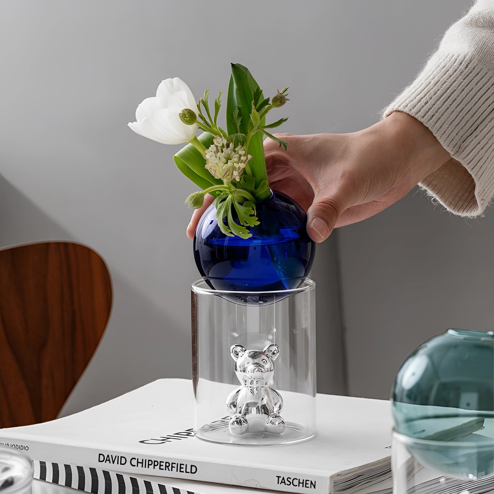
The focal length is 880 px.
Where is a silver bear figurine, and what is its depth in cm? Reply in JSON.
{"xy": [255, 392], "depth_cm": 59.1}
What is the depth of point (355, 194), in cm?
63.1
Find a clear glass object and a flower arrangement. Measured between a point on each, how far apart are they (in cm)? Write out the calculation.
Clear glass object: at (254, 365), depth ≈ 58.9 cm
Flower arrangement: at (217, 145), depth ≈ 53.8 cm
Offset in the image plane ≈ 14.3 cm
Depth offset = 58.9 − 53.8 = 5.1 cm
Straight-line distance = √(offset in the image plane² + depth offset²) = √(14.3² + 5.1²) = 15.2 cm
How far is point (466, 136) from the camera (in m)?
0.68
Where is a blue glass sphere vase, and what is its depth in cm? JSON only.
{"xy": [259, 251], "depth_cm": 55.6}
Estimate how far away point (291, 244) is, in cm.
56.5
